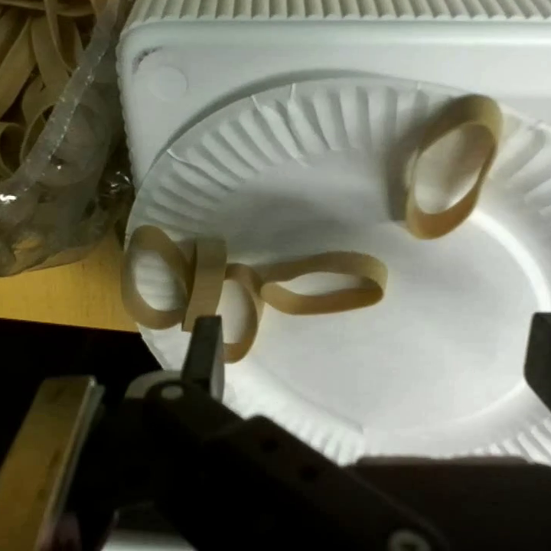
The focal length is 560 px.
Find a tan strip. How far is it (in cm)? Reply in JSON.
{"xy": [470, 112], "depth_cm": 17.2}
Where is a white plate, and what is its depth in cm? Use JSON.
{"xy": [388, 377], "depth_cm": 27.5}
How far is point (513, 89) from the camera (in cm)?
19.9
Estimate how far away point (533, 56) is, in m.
0.190
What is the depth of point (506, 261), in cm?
22.1
